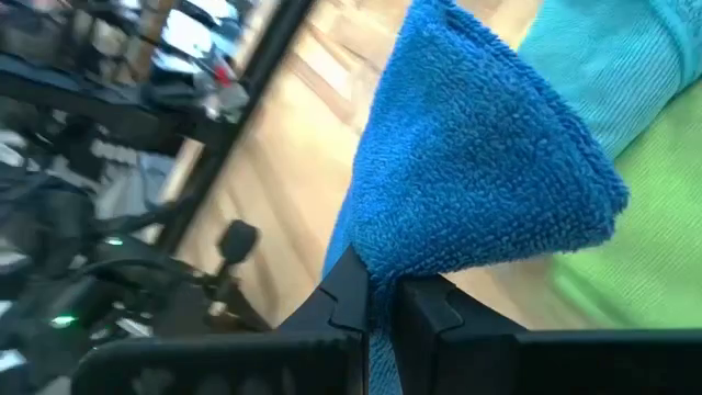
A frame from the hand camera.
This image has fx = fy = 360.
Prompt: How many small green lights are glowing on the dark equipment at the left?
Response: There are two glowing green lights.

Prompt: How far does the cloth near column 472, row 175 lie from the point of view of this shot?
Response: around 8.9 cm

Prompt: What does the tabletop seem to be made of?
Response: It seems to be made of light-coloured wood.

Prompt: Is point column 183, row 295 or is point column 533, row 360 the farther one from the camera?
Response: point column 183, row 295

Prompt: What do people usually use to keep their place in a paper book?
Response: A bookmark

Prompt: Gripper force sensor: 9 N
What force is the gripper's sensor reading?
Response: 9 N

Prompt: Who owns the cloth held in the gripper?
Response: Can't tell from the photo.

